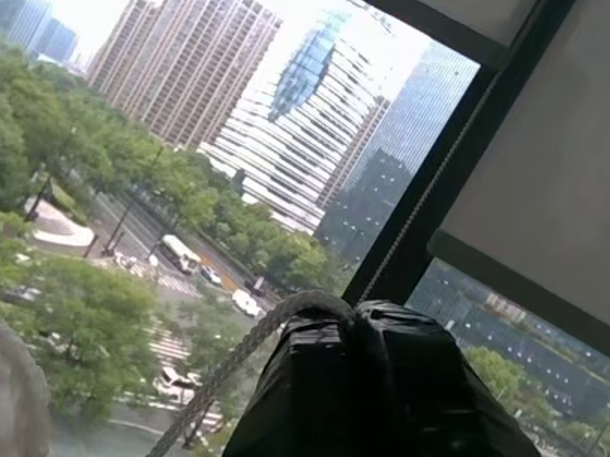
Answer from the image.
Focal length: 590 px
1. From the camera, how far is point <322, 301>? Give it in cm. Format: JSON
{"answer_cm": 9.3}
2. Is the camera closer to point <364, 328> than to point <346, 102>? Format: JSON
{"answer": true}
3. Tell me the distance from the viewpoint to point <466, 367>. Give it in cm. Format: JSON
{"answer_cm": 7.2}
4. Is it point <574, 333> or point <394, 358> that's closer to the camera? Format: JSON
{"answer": "point <394, 358>"}
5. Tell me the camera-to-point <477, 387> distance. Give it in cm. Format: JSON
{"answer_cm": 6.9}
